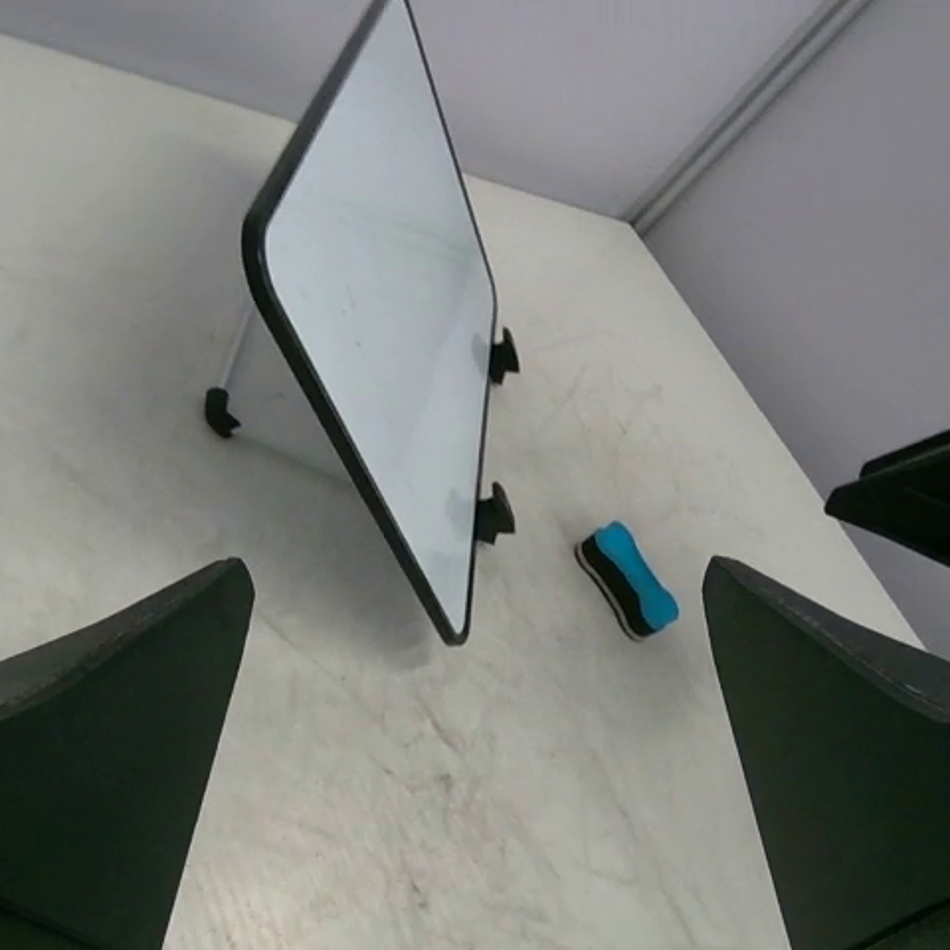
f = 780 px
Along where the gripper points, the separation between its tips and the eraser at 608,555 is seven inches.
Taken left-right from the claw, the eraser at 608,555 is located three inches to the right.
